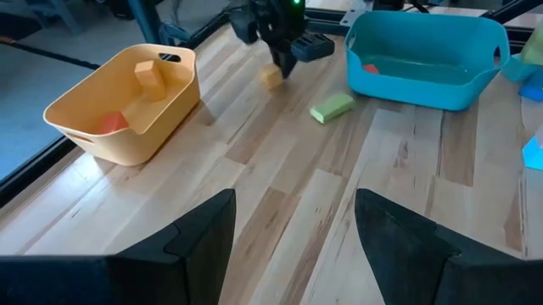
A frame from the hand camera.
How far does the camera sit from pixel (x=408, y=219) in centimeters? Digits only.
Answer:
7.8
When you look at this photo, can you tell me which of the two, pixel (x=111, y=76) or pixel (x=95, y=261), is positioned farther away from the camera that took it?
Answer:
pixel (x=111, y=76)
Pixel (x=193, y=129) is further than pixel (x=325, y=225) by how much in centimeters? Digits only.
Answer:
12.7
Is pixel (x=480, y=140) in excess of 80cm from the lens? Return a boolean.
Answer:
False
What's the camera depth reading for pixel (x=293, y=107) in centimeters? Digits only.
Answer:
44.2
